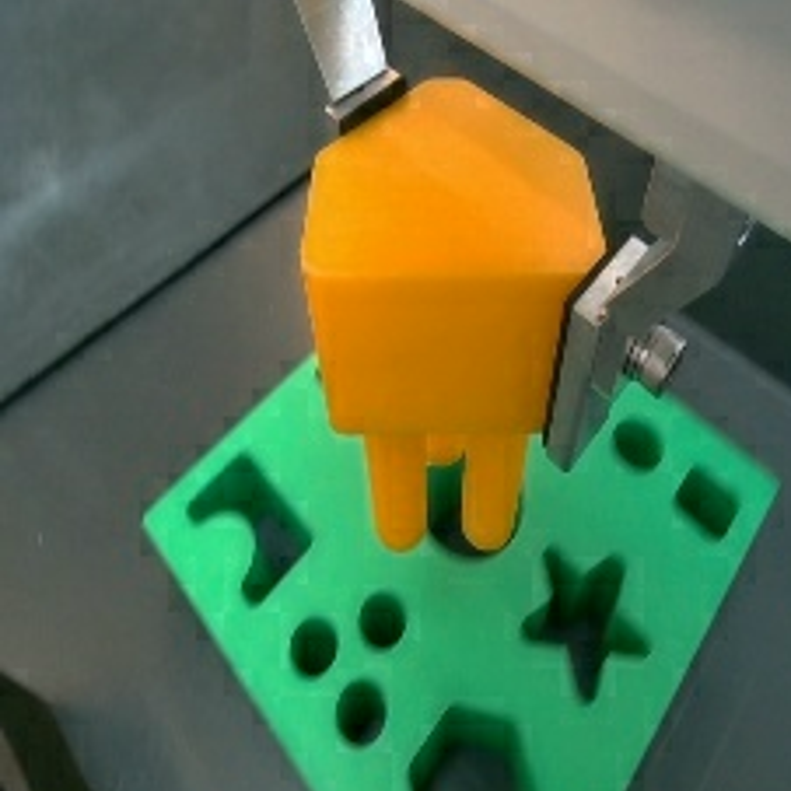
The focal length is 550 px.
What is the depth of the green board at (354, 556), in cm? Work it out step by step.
Physical span ≈ 24.1 cm
Opposite edges: (189, 472), (662, 714)
Apparent span = √((662 - 189)² + (714 - 472)²) = 531 px
Depth = focal length × physical span / apparent span = 550 × 24.1 / 531 = 25.0 cm
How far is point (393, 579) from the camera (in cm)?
25.4
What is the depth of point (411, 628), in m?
0.24
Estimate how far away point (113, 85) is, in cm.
39.0
